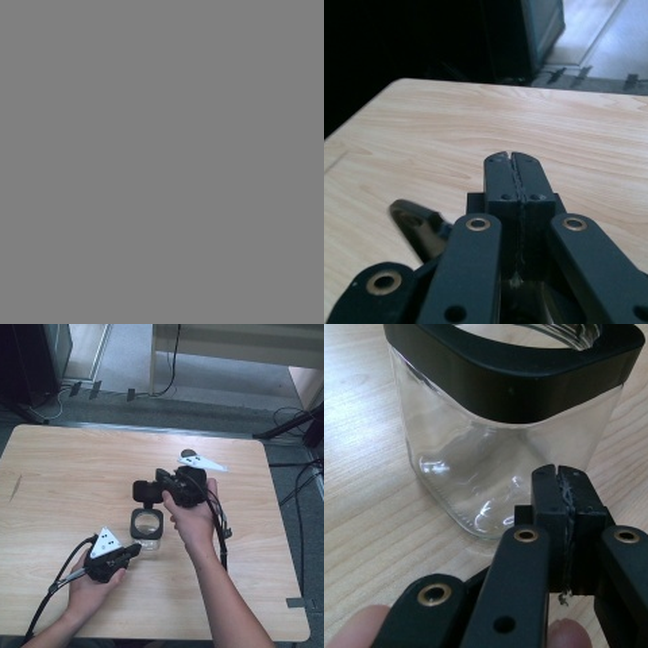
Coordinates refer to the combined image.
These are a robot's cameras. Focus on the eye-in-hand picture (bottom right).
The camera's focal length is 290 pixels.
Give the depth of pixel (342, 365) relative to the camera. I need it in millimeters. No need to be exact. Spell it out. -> two hundred twenty millimetres
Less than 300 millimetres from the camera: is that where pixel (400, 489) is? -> yes
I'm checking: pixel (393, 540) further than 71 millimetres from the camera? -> yes
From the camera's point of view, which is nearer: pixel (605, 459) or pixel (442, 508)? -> pixel (442, 508)
